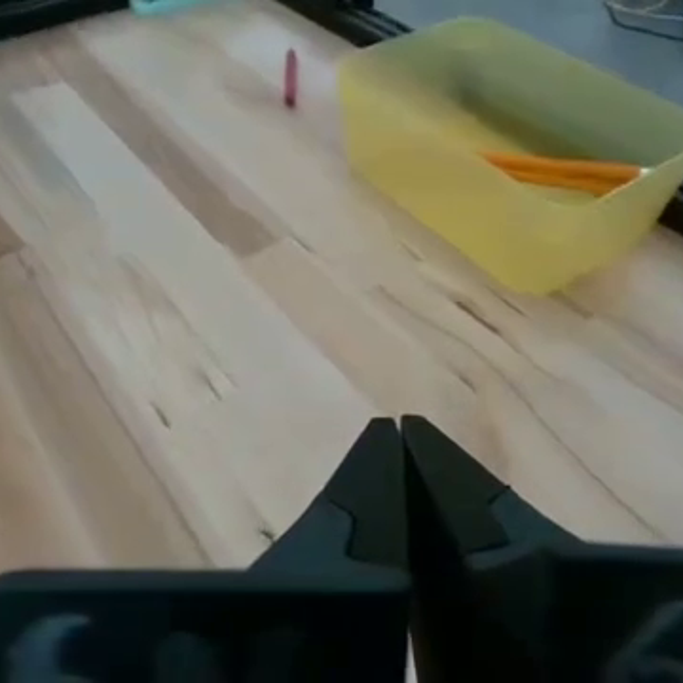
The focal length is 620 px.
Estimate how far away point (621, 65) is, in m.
2.283
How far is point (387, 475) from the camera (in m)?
0.080
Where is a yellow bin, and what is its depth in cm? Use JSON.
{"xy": [458, 92], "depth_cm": 44.3}
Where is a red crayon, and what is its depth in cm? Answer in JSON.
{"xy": [293, 59], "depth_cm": 50.7}
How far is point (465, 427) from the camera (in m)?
0.283
